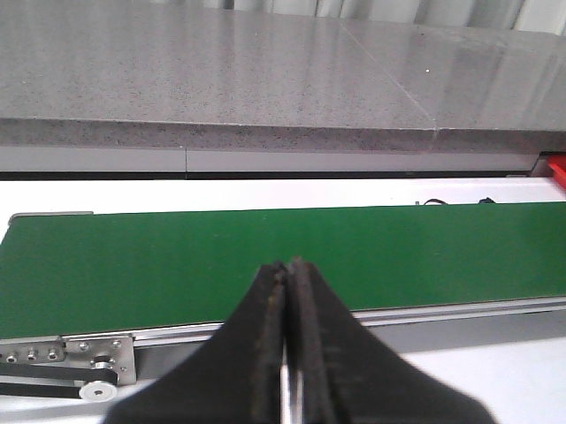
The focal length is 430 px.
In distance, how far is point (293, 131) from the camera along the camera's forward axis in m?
0.62

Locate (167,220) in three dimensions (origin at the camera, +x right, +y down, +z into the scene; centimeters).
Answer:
(-12.3, 3.0, 46.1)

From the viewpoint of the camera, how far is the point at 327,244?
0.46m

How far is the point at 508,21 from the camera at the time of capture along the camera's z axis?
131.6cm

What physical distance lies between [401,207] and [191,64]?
46.5 centimetres

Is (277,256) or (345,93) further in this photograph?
(345,93)

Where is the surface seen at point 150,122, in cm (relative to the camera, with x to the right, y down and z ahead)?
(-17.8, -9.4, 58.2)

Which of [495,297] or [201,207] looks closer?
[495,297]

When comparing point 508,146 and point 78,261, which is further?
point 508,146

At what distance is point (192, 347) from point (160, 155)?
0.30 meters

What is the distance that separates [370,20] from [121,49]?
70.6 centimetres

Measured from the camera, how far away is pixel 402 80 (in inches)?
32.34

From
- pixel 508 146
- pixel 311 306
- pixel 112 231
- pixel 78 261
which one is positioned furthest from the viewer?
pixel 508 146

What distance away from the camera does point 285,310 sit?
0.11 meters

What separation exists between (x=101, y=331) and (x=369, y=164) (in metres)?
0.47

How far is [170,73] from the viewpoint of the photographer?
726 mm

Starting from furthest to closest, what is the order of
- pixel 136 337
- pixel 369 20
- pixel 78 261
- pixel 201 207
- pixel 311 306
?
pixel 369 20
pixel 201 207
pixel 78 261
pixel 136 337
pixel 311 306

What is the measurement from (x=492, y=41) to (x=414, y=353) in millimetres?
987

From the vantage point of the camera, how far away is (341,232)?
0.47 meters

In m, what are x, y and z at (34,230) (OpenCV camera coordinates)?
(-0.244, 0.038, 0.428)

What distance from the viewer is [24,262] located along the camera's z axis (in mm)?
395

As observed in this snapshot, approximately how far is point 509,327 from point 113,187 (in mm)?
528

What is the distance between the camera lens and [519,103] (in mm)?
779
